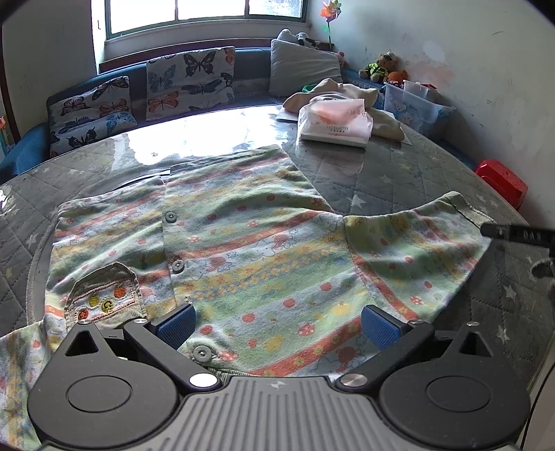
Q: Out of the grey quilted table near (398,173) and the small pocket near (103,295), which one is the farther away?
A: The grey quilted table.
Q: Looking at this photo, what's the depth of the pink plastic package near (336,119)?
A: 15.2in.
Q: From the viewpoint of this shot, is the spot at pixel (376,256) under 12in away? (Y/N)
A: Y.
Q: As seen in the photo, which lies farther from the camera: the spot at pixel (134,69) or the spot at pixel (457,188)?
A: The spot at pixel (134,69).
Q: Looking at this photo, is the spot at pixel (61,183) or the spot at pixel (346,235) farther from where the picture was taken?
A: The spot at pixel (61,183).
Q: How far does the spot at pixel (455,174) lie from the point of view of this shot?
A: 15.8in.
